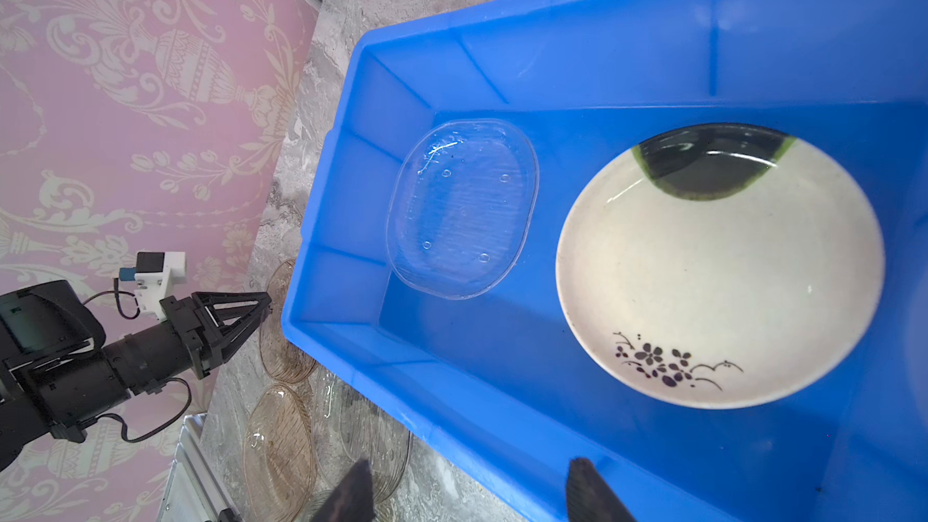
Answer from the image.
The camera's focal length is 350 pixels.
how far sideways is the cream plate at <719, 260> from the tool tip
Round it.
My estimate is 6 inches right.
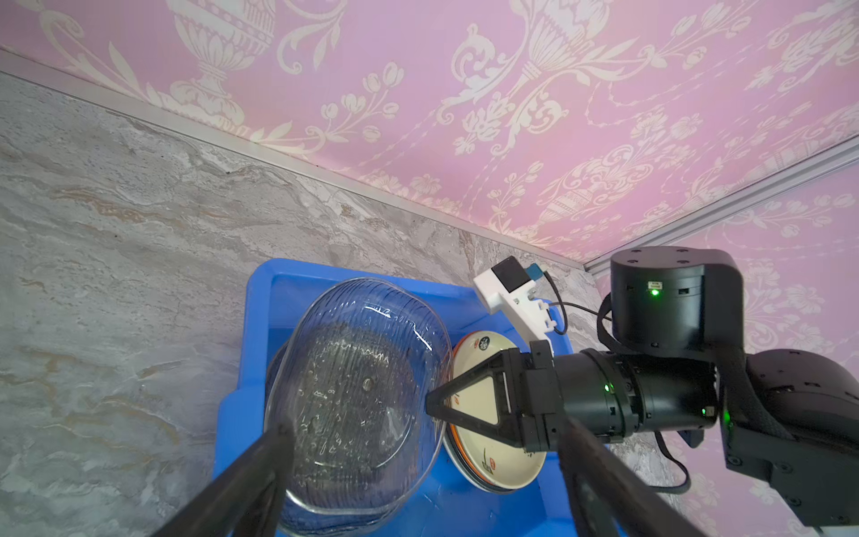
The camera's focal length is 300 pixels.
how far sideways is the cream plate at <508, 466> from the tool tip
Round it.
My estimate is 3 inches right.
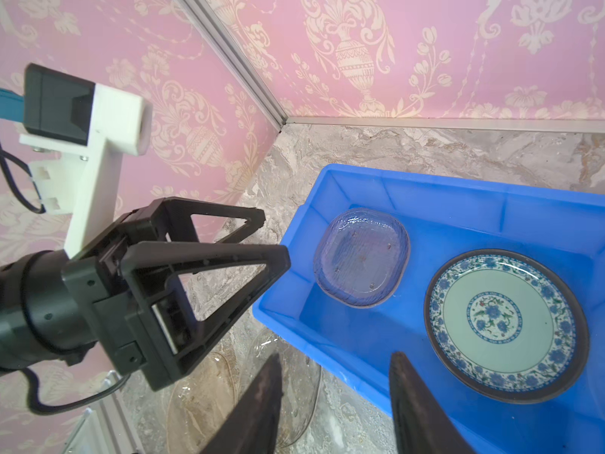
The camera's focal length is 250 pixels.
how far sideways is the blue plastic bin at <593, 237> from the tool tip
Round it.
My estimate is 10 inches right.
